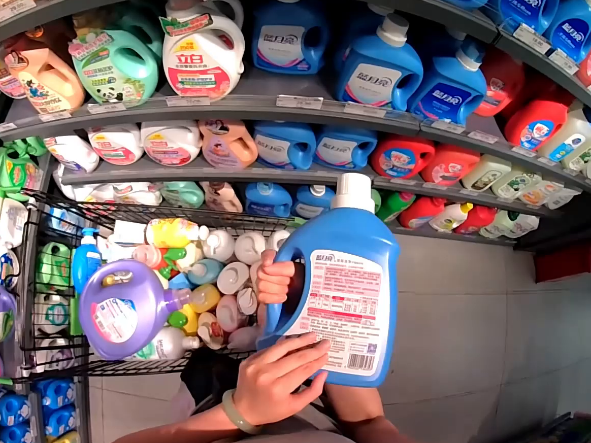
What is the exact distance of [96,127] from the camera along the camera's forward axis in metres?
0.815

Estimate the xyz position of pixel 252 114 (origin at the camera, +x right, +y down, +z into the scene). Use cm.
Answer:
(-10.3, -28.4, 78.6)

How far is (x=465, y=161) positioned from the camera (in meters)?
1.002

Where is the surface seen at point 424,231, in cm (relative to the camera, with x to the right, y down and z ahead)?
(72.4, 4.1, 164.1)

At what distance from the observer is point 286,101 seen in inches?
27.26

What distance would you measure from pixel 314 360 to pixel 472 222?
151.0 centimetres

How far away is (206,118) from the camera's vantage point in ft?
2.733

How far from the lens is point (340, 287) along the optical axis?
0.366 metres

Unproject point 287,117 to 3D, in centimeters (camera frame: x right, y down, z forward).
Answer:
(-1.4, -27.5, 79.1)

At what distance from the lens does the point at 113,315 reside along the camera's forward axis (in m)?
0.649

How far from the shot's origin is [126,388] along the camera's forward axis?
1271mm

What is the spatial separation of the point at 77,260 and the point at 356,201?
77.0 centimetres

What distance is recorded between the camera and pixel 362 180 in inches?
16.45

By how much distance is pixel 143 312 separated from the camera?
678 millimetres

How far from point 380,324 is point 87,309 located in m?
0.696

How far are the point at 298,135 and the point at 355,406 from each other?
746mm

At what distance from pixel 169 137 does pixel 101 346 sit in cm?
66.8

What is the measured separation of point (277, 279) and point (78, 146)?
2.904ft
